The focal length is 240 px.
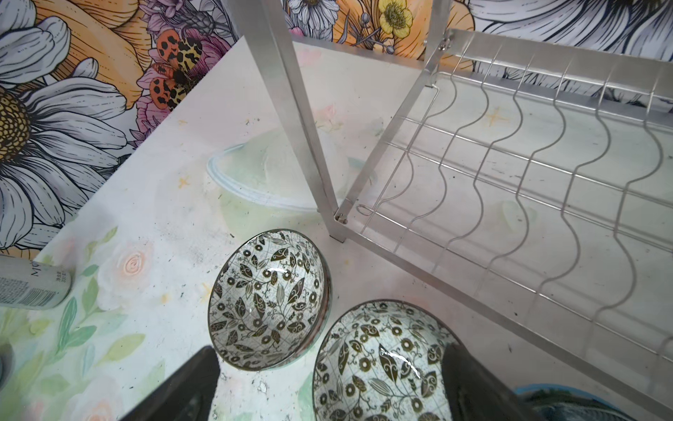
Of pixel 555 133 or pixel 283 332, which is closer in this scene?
pixel 283 332

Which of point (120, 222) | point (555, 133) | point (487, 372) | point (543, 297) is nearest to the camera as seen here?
point (487, 372)

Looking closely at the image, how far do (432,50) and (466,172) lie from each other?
0.519 ft

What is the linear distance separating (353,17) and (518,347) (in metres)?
0.508

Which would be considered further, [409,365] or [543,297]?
[543,297]

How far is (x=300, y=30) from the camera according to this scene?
0.520 meters

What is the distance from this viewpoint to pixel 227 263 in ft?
0.785

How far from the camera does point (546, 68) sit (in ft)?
0.969

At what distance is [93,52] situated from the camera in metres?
0.383

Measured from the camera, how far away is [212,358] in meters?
0.084

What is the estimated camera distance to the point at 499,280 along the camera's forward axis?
0.244 m

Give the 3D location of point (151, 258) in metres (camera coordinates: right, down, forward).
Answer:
(-0.266, 0.065, 0.329)

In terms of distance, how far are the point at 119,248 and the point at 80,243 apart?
8.3cm

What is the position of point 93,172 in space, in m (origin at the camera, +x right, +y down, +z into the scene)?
(-0.451, -0.066, 0.430)

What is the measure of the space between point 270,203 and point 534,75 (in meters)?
0.381

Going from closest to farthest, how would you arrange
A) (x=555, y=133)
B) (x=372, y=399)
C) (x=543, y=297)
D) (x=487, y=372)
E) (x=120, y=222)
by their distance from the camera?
(x=487, y=372) → (x=372, y=399) → (x=543, y=297) → (x=555, y=133) → (x=120, y=222)

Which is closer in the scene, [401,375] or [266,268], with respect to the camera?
[401,375]

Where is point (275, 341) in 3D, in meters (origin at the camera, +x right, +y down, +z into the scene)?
(-0.060, 0.121, 0.226)

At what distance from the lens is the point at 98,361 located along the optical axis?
278mm

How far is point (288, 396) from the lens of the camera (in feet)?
0.759

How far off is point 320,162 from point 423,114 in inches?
9.81

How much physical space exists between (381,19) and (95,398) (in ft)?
2.090

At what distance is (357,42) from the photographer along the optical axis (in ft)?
1.541
